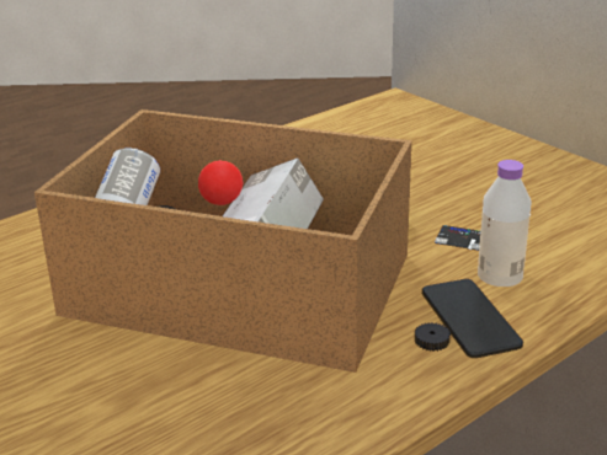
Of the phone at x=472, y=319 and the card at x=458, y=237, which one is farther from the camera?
The card.

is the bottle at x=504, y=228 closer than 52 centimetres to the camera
No.

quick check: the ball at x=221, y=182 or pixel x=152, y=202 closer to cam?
The ball at x=221, y=182.

